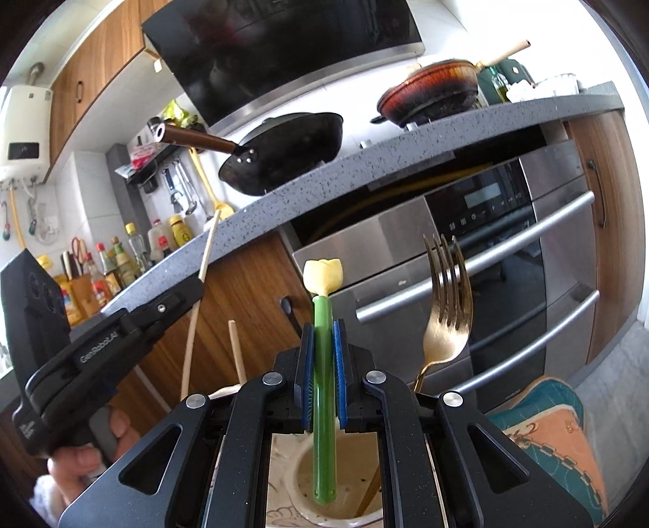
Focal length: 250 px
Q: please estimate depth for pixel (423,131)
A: 10.4 in
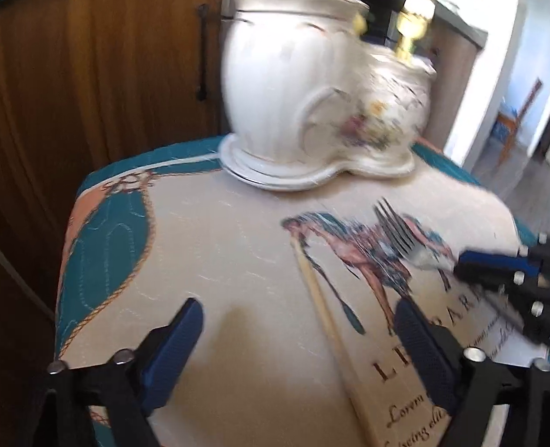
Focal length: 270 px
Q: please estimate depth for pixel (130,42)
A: 10.1 in
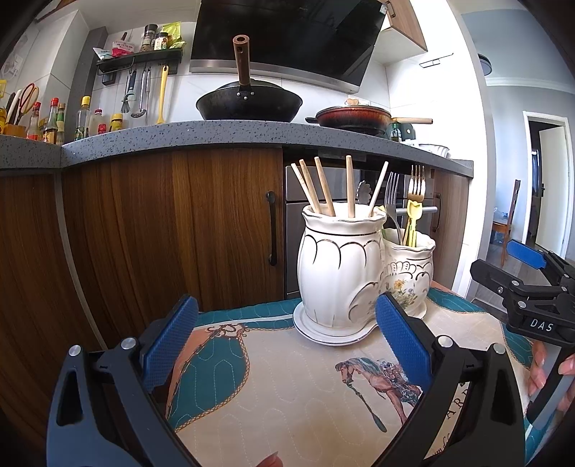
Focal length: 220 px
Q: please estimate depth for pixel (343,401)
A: 6.1 in
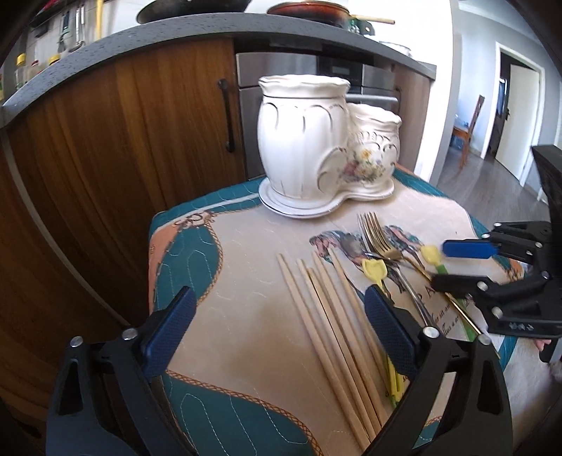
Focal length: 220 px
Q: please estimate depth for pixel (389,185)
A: 10.3 in
